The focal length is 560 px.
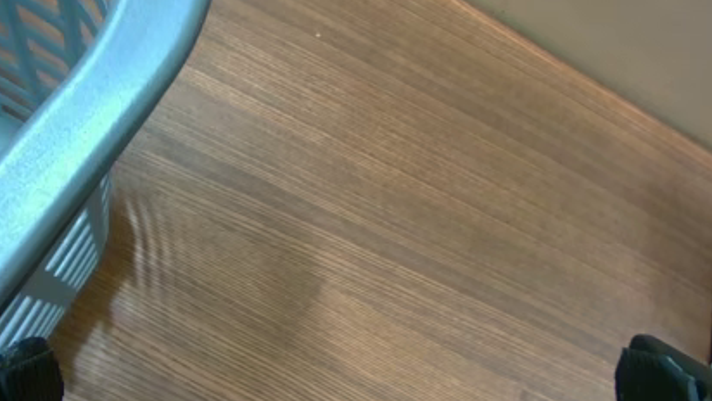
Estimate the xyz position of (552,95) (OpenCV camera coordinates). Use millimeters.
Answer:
(171, -92, 488)

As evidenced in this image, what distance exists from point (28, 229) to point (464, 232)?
0.36m

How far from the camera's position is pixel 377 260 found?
1.332 feet

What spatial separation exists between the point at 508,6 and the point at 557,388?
31.1 centimetres

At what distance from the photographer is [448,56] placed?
1.543 feet

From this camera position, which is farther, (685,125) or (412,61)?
(685,125)

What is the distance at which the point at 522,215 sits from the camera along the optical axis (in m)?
0.45

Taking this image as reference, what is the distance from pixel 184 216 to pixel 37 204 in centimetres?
28.6

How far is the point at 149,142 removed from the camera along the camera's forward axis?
0.38 metres

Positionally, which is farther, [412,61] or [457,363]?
[412,61]

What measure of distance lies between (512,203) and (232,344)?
23.9 centimetres

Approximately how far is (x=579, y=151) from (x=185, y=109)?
12.79 inches

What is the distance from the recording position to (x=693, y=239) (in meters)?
0.49

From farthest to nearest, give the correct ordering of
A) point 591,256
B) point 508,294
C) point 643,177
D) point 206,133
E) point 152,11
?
point 643,177, point 591,256, point 508,294, point 206,133, point 152,11

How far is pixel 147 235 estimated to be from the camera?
367 mm

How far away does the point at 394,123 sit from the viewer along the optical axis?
1.441ft

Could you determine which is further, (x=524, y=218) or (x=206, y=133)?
(x=524, y=218)

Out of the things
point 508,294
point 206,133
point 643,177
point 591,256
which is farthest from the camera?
point 643,177

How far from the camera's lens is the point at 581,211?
0.47m

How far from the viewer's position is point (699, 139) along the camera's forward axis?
0.52 m

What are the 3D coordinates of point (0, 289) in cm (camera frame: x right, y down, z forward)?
(-6.0, 1.5, 9.4)

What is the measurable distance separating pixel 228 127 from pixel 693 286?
40.1 centimetres

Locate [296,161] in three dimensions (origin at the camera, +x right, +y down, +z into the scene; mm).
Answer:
(-44, -29, 409)
